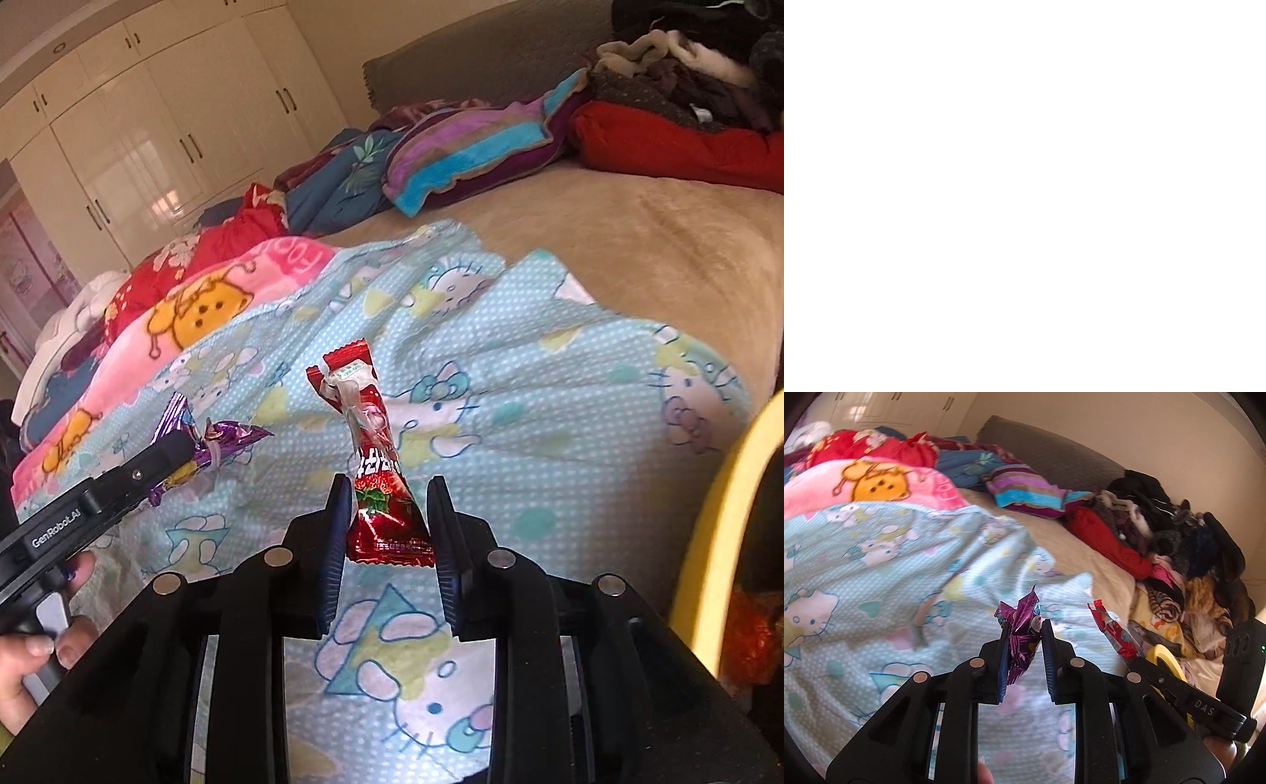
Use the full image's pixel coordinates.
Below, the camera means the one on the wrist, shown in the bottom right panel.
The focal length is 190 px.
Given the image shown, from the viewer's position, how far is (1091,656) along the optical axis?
25.7 cm

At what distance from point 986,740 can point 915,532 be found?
32.2cm

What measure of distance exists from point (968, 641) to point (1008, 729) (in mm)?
107

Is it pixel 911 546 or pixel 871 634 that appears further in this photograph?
pixel 911 546

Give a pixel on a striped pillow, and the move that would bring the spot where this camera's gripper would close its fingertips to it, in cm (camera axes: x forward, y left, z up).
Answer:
(1025, 491), offset (49.9, -0.3, 37.6)

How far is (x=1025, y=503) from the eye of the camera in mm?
656

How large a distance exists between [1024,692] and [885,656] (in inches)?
5.68

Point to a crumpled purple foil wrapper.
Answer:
(1022, 634)

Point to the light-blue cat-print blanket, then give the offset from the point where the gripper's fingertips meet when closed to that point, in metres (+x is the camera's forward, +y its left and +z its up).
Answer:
(889, 572), offset (0.062, 0.174, 0.049)

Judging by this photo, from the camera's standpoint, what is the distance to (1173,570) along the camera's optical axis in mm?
709

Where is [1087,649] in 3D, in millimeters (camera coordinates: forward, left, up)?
(262, -97, -99)

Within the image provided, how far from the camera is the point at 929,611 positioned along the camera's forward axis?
192 millimetres

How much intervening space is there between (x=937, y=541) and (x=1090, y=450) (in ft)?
5.424

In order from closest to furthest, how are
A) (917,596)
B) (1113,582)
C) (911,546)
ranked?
(917,596) < (911,546) < (1113,582)

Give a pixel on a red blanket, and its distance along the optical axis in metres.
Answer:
[896, 452], 0.397 metres

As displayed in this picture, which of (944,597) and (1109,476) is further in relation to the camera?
(1109,476)

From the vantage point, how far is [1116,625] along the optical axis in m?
0.178

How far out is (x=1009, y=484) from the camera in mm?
598

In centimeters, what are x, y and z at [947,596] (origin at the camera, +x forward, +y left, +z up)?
(21.6, 9.6, -1.6)

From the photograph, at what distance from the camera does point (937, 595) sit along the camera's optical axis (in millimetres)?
212

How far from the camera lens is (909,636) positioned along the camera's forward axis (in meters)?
0.150
